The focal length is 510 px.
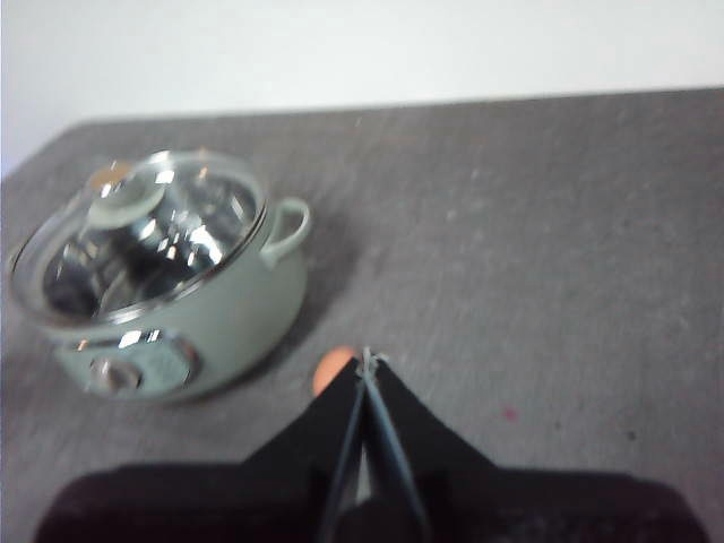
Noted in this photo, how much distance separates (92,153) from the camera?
2.954ft

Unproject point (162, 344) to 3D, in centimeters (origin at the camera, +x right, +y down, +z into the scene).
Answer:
(-16.3, 5.8, 40.1)

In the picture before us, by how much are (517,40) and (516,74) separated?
0.160 feet

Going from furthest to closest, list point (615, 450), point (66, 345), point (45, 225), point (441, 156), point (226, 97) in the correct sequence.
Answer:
1. point (226, 97)
2. point (441, 156)
3. point (45, 225)
4. point (66, 345)
5. point (615, 450)

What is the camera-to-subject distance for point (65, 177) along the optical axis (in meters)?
0.855

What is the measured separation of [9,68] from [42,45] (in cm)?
12.5

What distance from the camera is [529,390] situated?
0.422 m

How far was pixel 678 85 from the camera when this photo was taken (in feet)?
2.220

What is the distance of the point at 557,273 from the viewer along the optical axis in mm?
501

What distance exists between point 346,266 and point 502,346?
0.198 metres

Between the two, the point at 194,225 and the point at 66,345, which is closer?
the point at 66,345

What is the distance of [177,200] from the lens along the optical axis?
52.0 centimetres

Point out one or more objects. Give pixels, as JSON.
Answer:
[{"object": "pot", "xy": [170, 289]}, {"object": "egg", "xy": [333, 370]}]

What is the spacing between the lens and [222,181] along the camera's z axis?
507mm

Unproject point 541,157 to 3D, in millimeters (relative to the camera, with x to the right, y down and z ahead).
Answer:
(210, -139, 631)

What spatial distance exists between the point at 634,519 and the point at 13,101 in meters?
1.303

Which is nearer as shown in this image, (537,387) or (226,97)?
(537,387)

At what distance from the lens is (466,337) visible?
47.1 cm
